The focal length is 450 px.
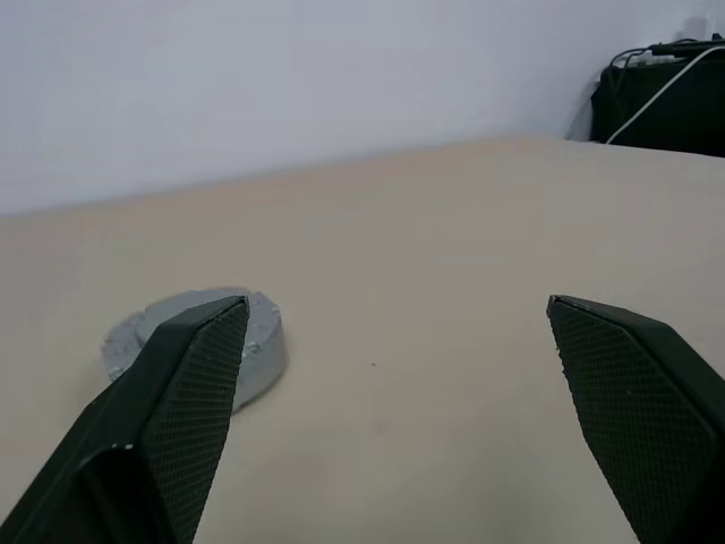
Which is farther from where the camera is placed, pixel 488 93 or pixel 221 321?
pixel 488 93

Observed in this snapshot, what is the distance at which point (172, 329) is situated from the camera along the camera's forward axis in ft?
0.253

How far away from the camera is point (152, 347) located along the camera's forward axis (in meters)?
0.072

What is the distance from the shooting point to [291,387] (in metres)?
0.225

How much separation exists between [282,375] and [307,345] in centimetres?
2.8

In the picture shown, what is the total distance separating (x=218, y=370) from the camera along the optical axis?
0.083 metres

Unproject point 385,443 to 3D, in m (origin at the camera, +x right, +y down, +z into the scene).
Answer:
(0.009, 0.067, 0.178)

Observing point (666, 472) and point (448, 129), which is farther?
point (448, 129)

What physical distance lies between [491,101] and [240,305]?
34.40 inches

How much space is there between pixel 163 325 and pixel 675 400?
82 millimetres

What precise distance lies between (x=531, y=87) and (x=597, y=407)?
0.934 meters

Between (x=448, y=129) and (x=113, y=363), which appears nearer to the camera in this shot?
(x=113, y=363)

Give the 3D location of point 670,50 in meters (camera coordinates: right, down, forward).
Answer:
(0.606, -0.444, 0.877)

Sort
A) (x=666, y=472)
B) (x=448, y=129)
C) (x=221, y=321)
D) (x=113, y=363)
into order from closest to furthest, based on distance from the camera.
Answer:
(x=666, y=472) → (x=221, y=321) → (x=113, y=363) → (x=448, y=129)

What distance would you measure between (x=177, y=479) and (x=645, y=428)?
0.071 metres

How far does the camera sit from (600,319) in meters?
0.083

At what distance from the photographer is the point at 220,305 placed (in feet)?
0.301

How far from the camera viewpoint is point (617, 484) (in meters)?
0.078

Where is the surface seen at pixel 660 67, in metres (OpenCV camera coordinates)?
(0.584, -0.408, 0.870)

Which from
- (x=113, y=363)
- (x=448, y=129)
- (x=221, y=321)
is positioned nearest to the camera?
(x=221, y=321)

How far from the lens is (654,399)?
0.067 metres

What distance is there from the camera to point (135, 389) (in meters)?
0.063
